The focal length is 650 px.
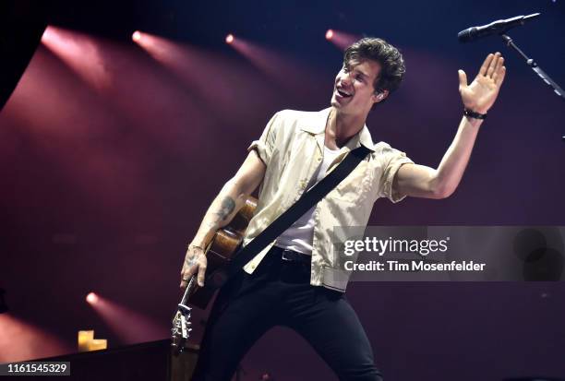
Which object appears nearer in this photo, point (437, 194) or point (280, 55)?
point (437, 194)

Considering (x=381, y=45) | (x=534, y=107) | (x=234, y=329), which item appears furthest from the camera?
(x=534, y=107)

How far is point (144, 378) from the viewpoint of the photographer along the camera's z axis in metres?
3.79

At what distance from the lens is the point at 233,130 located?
6703 mm

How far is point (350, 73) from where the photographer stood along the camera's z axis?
10.3 ft

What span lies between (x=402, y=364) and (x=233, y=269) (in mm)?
3865

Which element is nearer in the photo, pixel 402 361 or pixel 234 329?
pixel 234 329

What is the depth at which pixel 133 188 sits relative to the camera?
688 cm

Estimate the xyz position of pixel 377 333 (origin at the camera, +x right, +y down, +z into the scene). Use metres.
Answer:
(0.92, 1.39, 6.25)

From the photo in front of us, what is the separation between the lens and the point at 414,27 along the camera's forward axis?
6.15m

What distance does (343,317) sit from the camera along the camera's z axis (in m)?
2.71

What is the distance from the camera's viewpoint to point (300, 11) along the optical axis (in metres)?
6.36

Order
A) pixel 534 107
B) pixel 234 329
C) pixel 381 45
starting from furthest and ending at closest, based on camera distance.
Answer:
pixel 534 107
pixel 381 45
pixel 234 329

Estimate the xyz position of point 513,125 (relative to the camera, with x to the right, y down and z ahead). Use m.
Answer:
(2.17, -0.61, 6.05)

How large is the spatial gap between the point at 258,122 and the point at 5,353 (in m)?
3.64

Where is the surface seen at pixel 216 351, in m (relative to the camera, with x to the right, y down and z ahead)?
(-0.27, 0.65, 2.62)

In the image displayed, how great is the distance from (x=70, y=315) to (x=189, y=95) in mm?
2648

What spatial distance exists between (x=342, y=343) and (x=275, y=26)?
175 inches

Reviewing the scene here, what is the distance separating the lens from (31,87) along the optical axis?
682 centimetres

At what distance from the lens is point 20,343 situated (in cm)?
685

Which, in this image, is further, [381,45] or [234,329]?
[381,45]

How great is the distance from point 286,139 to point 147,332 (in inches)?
174

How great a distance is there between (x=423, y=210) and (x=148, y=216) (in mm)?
2858
